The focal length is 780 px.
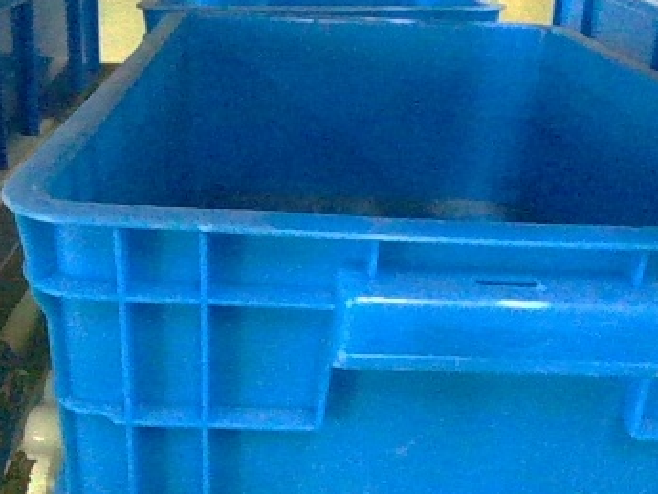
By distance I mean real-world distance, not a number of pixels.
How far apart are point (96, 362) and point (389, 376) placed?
0.321ft

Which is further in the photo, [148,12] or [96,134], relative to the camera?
[148,12]

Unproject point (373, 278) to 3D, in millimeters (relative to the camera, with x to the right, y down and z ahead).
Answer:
(13, 9, 238)

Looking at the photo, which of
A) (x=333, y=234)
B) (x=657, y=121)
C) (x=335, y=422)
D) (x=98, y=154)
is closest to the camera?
(x=333, y=234)

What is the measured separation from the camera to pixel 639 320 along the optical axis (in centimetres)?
23.9

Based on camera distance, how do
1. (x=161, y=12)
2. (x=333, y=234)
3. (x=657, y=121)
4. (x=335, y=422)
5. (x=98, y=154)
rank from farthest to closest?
1. (x=161, y=12)
2. (x=657, y=121)
3. (x=98, y=154)
4. (x=335, y=422)
5. (x=333, y=234)

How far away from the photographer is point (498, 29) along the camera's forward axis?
61.5 cm

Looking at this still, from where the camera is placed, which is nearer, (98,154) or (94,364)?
(94,364)

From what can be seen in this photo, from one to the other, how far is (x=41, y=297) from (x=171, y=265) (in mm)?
45

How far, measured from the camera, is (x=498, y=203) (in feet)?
2.193

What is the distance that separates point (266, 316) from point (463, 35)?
432 millimetres

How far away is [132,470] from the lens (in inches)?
10.61

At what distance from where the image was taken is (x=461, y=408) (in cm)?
27.1

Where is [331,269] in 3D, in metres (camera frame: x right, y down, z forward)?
(0.000, 0.007, 0.240)

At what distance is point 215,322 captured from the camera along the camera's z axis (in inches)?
9.84

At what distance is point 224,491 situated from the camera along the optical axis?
28.4cm

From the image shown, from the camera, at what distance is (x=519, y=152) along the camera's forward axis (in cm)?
65.3

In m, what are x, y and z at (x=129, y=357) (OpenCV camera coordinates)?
(-0.065, 0.036, 0.251)

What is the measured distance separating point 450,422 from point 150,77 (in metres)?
0.275

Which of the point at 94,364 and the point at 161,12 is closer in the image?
the point at 94,364

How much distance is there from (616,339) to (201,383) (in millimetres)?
132

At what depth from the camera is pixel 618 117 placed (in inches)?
19.58

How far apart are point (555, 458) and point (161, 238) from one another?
16.0 centimetres
